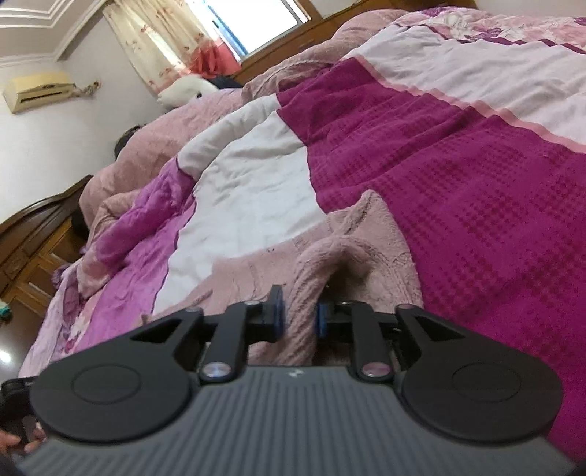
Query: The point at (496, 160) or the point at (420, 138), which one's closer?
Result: The point at (496, 160).
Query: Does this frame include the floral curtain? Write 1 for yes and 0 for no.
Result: 1
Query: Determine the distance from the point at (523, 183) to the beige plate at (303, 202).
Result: No beige plate in view, so I can't say.
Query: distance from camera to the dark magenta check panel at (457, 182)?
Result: Around 6.8 inches.
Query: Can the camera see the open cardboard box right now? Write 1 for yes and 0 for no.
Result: 0
